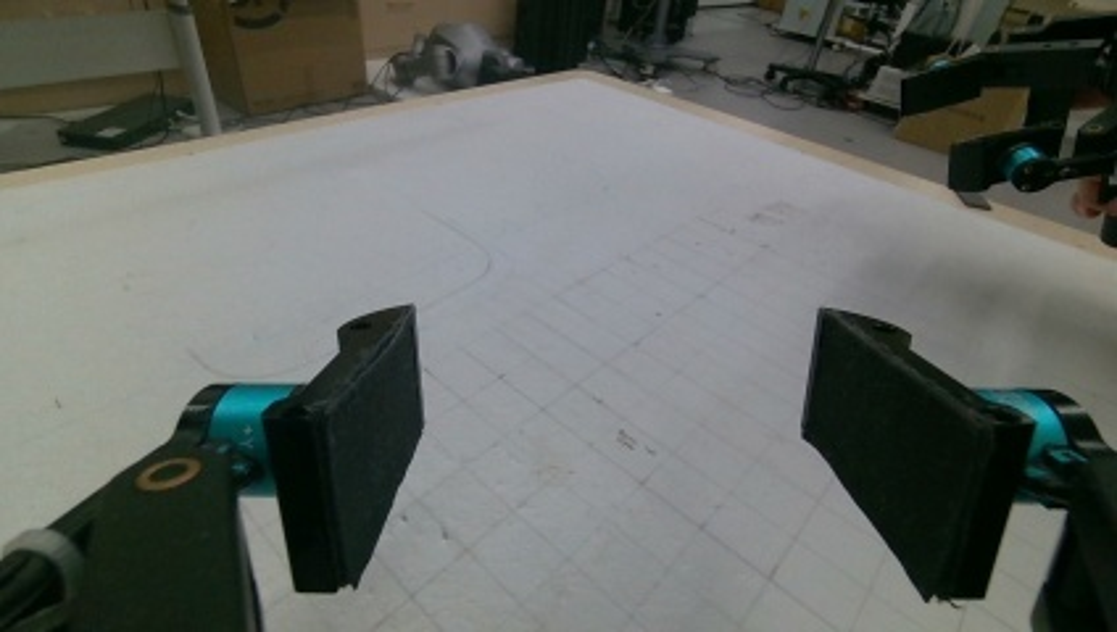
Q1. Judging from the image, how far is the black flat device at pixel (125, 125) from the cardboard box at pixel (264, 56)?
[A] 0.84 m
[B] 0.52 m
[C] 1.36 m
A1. [B]

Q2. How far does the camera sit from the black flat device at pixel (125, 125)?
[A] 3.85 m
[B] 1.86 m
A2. [B]

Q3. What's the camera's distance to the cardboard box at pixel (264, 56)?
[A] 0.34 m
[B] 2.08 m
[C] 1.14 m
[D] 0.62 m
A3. [B]

